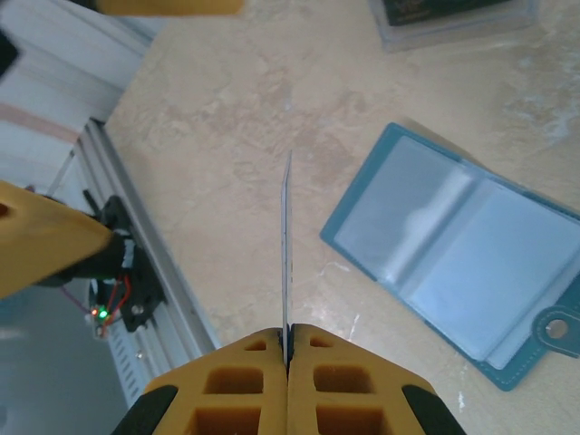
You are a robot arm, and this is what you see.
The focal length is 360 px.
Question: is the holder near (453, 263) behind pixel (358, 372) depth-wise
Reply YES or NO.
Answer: YES

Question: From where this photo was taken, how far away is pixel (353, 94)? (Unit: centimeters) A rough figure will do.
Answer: That's 31 centimeters.

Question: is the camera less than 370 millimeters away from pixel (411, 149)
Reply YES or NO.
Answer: YES

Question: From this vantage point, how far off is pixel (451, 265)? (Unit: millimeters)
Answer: Roughly 227 millimeters from the viewpoint.

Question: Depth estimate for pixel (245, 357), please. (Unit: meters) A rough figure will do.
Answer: Looks like 0.07 meters.

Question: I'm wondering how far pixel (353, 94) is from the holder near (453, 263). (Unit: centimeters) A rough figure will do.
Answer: roughly 17 centimeters

